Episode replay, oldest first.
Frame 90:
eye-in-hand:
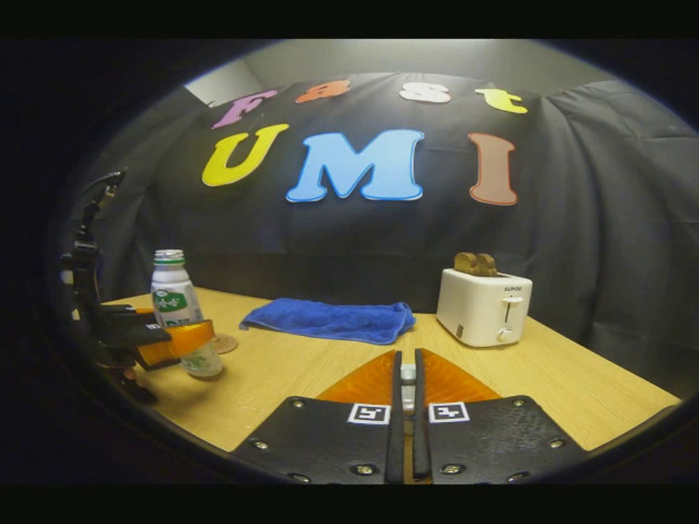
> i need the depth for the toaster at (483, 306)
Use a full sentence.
The toaster at (483, 306) sits 30.3 cm from the camera.
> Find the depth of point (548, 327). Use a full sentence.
The camera sees point (548, 327) at a depth of 42.0 cm.
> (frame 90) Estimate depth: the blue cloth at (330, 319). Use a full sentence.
The z-distance from the camera to the blue cloth at (330, 319) is 40.3 cm.
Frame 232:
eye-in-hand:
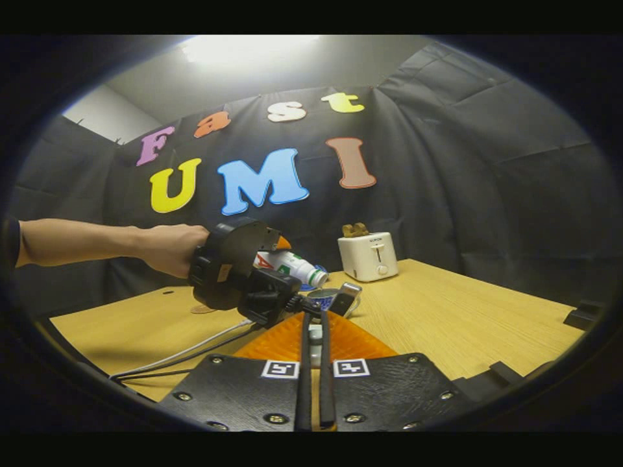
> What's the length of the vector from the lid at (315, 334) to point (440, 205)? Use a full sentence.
Point (440, 205) lies at a distance from the lid at (315, 334) of about 80.2 cm.
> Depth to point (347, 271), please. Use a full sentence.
Point (347, 271) lies at roughly 63.0 cm from the camera.
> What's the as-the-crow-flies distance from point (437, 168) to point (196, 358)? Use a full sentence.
From point (437, 168) to point (196, 358) it is 100.7 cm.
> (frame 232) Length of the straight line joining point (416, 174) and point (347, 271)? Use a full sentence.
The real-world distance between point (416, 174) and point (347, 271) is approximately 53.8 cm.
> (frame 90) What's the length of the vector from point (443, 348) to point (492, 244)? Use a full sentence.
Measured in 3D, the distance from point (443, 348) to point (492, 244) is 33.7 cm.
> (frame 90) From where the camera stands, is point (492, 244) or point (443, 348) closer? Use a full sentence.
The nearer to the camera, of point (492, 244) and point (443, 348), is point (443, 348).
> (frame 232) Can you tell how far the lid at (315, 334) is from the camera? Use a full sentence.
Looking through the camera, the lid at (315, 334) is about 10.4 cm away.
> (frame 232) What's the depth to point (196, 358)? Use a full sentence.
Relative to the camera, point (196, 358) sits at a depth of 18.6 cm.
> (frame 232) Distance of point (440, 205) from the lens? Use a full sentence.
Point (440, 205) lies at roughly 66.5 cm from the camera.
